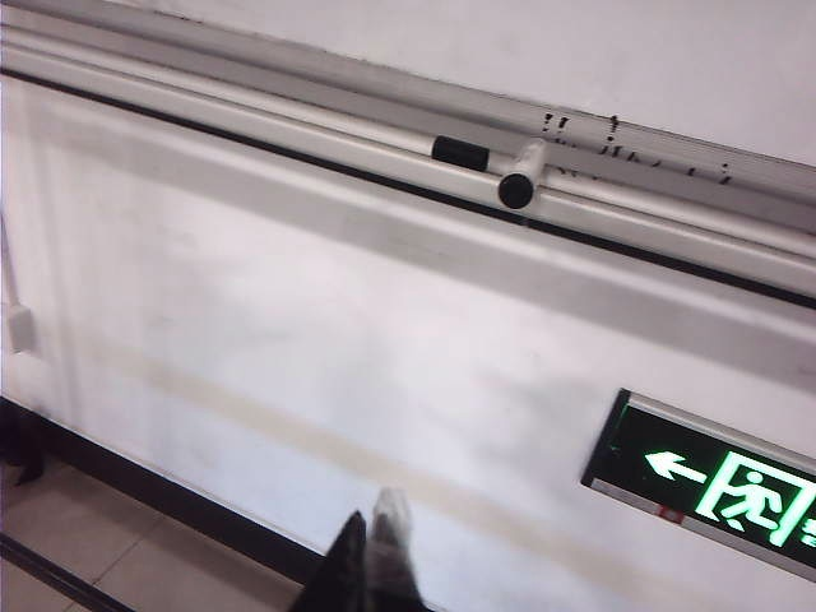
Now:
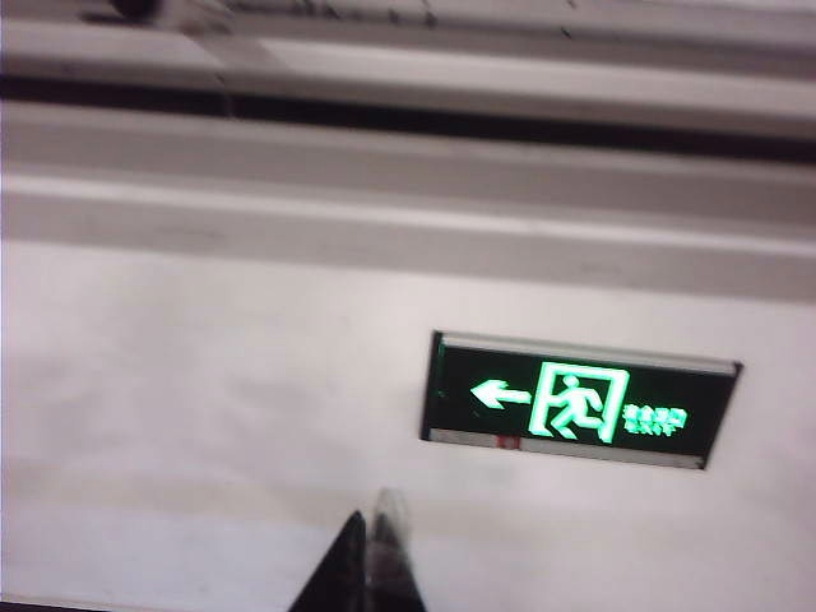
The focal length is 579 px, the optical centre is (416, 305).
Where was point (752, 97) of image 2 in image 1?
out of view
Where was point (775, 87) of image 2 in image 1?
out of view
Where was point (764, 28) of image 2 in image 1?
out of view
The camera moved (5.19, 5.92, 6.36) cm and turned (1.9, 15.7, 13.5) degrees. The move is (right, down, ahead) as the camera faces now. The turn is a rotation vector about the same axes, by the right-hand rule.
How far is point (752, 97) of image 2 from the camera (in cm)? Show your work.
In image 1: out of view, so can't triangulate
Estimated depth ~ 27.0 cm
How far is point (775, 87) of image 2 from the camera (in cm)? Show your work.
In image 1: out of view, so can't triangulate
Estimated depth ~ 26.4 cm
